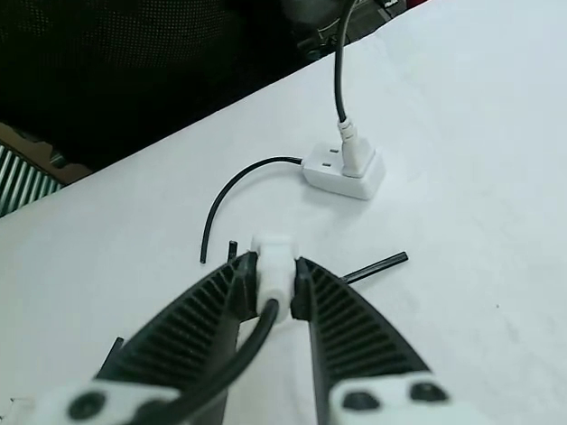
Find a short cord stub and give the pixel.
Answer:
(375, 267)

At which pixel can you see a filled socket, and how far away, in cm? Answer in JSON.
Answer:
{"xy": [341, 179], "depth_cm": 25.6}

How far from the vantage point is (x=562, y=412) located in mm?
171

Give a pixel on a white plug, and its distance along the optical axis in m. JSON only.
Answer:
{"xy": [274, 251], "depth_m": 0.142}

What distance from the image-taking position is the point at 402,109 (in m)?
0.29

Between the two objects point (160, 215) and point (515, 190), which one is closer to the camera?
point (515, 190)

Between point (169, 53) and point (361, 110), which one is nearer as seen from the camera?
point (361, 110)

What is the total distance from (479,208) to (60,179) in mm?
1014

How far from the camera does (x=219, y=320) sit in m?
0.10

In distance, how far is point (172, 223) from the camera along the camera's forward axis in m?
0.33

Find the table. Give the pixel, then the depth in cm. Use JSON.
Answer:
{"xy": [481, 294], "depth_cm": 20.7}

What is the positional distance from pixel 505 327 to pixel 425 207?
78 mm

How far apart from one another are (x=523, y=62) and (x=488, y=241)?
5.17 inches

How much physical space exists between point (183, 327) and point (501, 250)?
178 mm

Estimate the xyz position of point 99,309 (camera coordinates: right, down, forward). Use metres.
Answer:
(-0.140, 0.074, 0.312)

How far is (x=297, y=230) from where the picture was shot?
10.76 inches

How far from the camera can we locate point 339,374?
0.09 meters

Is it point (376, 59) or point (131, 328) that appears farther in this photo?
point (376, 59)

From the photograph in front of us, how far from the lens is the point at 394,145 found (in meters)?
0.28

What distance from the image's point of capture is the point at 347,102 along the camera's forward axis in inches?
12.47

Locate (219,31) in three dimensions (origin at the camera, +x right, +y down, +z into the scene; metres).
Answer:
(-0.077, -0.220, 0.493)
